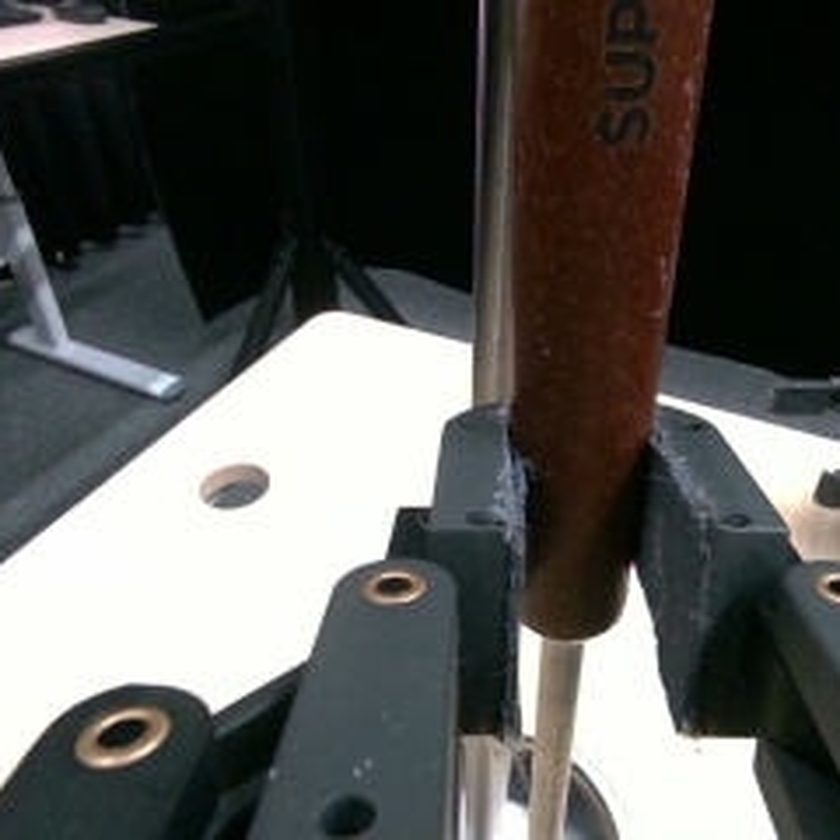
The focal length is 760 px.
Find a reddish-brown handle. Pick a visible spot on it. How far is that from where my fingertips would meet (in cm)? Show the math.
Where the fingertips would meet: at (572, 470), depth ≈ 11.4 cm
Reddish-brown handle: at (614, 54), depth ≈ 7.1 cm
Forward = object depth - fingertip depth = 7.1 - 11.4 = -4.3 cm
Right of the fingertips ≈ 0.0 cm
Down from the fingertips ≈ -4.2 cm
Straight-line distance = sqrt(forward^2 + right^2 + down^2) = sqrt((-4.3)^2 + 0.0^2 + (-4.2)^2) = 6.0 cm
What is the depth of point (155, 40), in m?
1.304
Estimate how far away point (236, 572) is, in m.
0.490
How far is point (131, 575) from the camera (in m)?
0.485
